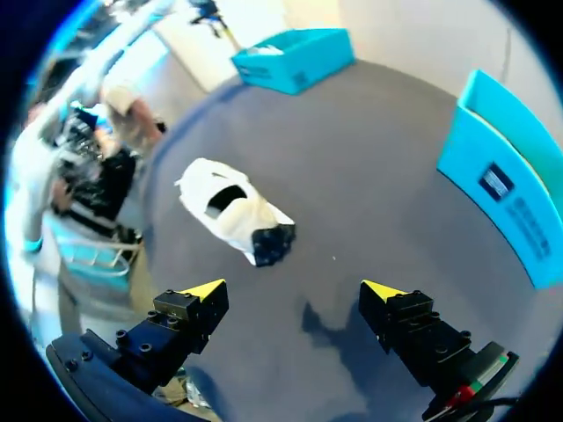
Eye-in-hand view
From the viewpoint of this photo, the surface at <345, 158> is 31.8 centimeters away.
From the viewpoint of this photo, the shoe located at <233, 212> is 19.9 centimeters away.
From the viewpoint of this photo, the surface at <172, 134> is 65.1 centimeters away.
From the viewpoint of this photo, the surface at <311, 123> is 38.0 centimeters away.
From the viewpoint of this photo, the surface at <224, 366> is 23.2 centimeters away.
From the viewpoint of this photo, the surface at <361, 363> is 18.5 centimeters away.
